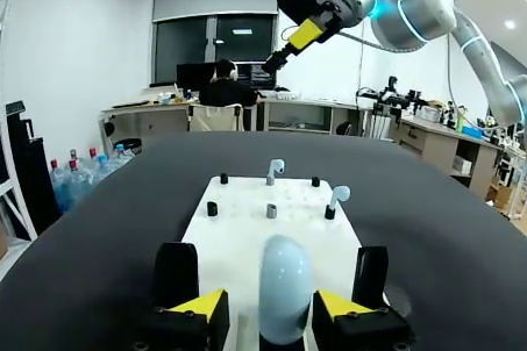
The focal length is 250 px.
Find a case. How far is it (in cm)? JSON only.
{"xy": [282, 285], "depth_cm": 8.9}
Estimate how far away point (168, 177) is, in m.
0.35
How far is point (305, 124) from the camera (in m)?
2.64
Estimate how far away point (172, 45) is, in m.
2.44
